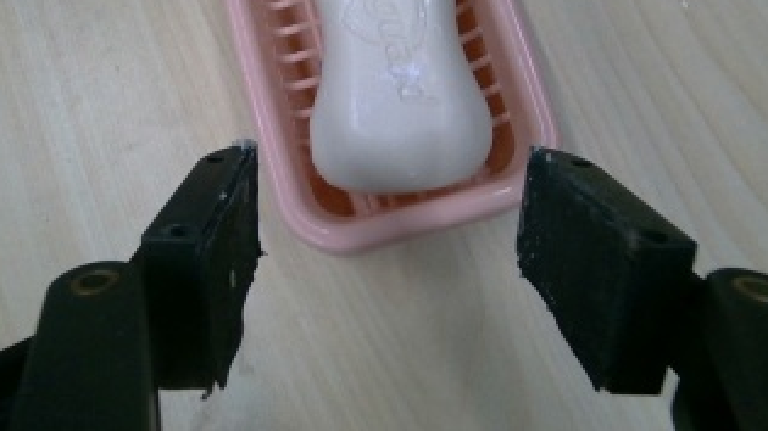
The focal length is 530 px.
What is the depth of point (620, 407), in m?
0.17
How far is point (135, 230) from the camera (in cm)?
18.6
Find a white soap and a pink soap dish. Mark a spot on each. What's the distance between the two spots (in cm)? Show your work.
White soap: pixel (401, 127), depth: about 13.8 cm
Pink soap dish: pixel (344, 222), depth: about 15.2 cm
Difference in the image plane: about 3.0 cm
Depth difference = 15.2 - 13.8 = 1.4 cm
Total distance = sqrt(difference in the image plane^2 + depth difference^2) = sqrt(3.0^2 + 1.4^2) = 3.3 cm
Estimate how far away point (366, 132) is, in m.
0.14
